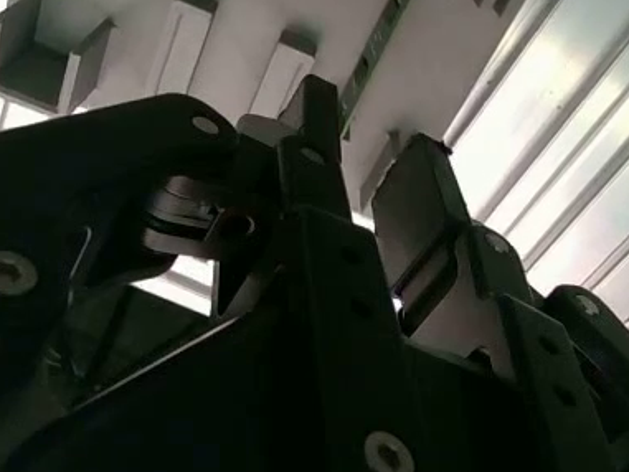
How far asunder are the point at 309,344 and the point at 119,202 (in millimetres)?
37

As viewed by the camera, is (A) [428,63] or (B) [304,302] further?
(A) [428,63]

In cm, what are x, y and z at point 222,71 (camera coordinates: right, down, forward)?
(-4.2, -7.5, 29.4)

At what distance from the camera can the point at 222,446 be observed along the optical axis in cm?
7.0

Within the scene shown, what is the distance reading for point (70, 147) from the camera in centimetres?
9.2

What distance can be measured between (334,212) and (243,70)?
0.20 m

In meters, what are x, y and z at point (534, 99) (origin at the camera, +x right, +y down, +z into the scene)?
(0.104, -0.064, 0.303)

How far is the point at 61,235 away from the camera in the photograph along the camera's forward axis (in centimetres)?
7.9

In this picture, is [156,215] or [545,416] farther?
[156,215]

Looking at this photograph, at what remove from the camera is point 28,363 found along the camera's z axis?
0.234 ft

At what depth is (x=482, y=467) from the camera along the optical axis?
81mm

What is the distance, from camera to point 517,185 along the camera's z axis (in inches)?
13.07

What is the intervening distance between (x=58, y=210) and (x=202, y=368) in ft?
0.09

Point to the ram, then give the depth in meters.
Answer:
(373, 56), 0.285 meters

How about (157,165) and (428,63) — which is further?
(428,63)

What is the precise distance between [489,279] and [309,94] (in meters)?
0.06

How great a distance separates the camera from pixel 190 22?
27.2 cm

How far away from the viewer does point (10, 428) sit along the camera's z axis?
2.72 inches
